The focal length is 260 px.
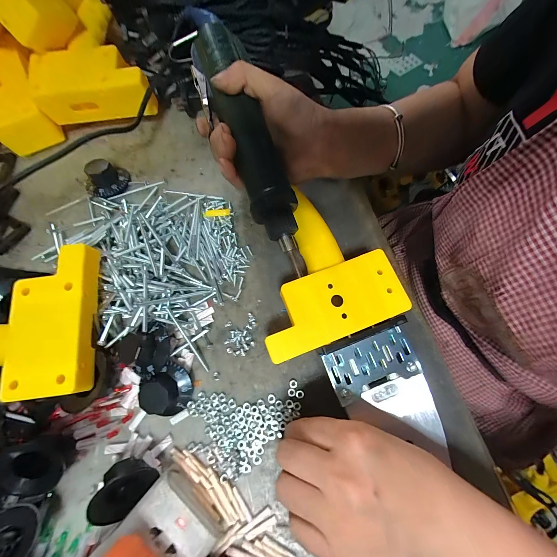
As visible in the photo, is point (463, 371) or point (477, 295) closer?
point (477, 295)

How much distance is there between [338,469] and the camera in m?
0.147

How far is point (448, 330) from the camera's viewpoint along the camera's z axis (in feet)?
1.061

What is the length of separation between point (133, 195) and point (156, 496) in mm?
297

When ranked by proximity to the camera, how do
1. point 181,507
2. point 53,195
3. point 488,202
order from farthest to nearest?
point 53,195, point 488,202, point 181,507

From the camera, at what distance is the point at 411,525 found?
0.141 meters

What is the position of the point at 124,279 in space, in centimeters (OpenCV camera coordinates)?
(-14.8, 0.1, 24.7)

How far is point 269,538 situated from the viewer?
204 mm

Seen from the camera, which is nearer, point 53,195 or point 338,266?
point 338,266

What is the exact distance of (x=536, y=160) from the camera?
7.14 inches

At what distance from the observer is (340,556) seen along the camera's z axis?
0.135 m

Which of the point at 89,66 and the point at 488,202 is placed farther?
the point at 89,66

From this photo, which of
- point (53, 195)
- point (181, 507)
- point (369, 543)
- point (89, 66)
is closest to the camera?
point (369, 543)

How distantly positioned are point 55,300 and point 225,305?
14.2 centimetres

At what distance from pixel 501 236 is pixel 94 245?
37.8cm

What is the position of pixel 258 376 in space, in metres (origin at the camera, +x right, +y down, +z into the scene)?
(-0.019, 0.093, 0.242)

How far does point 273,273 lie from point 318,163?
0.114m

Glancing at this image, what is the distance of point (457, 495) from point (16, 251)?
456mm

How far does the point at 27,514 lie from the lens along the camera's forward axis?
0.203 metres

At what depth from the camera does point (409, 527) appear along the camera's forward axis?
0.462 feet

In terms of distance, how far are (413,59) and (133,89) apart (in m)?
1.857

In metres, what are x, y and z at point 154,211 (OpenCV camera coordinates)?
(-0.133, -0.071, 0.275)

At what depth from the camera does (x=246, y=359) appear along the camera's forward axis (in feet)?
0.809
